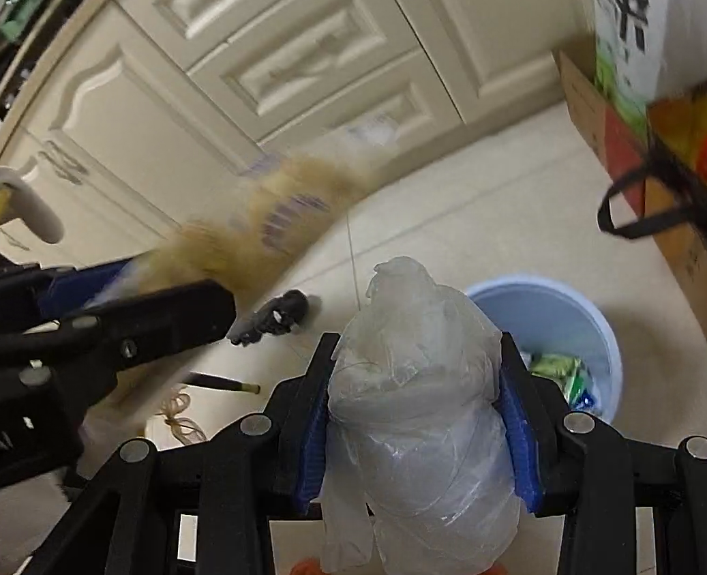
[request] Which of these is closer to the viewer: the spot at (294, 94) or the spot at (542, 505)?
[reply] spot at (542, 505)
[request] What's the range from the camera to the spot at (354, 88)? In cm, please.
[reply] 74.7
[request] Measure the spot at (294, 94) to the spot at (542, 505), straight line. In cm, please.
[reply] 80.8
